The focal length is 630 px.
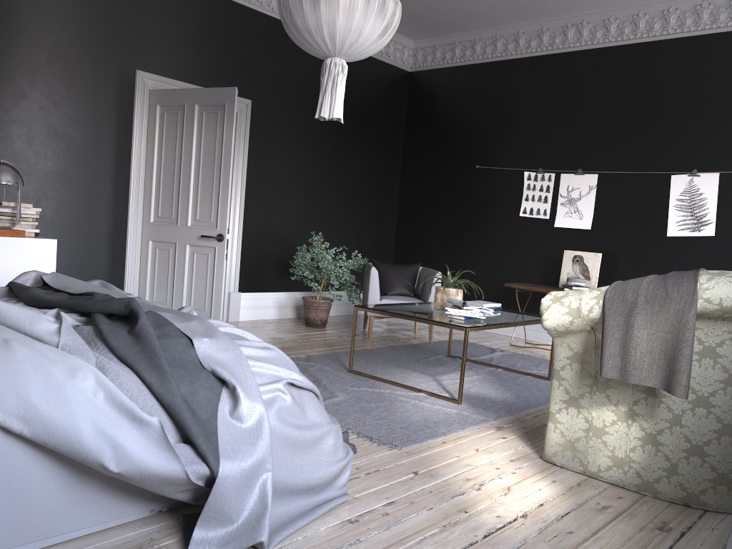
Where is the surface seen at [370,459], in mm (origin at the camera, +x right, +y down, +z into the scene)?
(24, 890, 3277)

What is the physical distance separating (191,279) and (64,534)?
13.5ft

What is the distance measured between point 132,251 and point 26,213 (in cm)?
123

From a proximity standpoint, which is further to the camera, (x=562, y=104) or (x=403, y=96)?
(x=403, y=96)

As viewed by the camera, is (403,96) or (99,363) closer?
(99,363)

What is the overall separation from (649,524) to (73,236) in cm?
527

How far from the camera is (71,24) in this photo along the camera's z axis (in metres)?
5.67

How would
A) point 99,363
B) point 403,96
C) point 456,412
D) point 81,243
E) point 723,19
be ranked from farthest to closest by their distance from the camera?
point 403,96
point 723,19
point 81,243
point 456,412
point 99,363

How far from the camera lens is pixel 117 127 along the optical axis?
609cm

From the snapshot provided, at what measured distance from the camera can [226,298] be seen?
7287 millimetres

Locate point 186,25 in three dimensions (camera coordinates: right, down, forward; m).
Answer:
(-1.84, -2.68, 6.50)

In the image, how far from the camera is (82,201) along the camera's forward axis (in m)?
5.93

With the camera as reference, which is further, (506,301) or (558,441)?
(506,301)

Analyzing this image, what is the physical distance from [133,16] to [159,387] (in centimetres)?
504

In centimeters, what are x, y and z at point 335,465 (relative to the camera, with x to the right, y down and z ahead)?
(-13, 78, 275)

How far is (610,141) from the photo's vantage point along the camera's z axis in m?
7.28

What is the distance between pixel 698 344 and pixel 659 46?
5.20 meters

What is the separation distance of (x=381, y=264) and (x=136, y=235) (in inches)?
105

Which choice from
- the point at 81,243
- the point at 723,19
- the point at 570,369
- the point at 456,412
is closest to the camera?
the point at 570,369

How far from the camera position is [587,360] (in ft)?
10.7

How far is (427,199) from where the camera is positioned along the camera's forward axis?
9013mm

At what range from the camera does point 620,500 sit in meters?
3.03

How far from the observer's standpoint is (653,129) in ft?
22.9
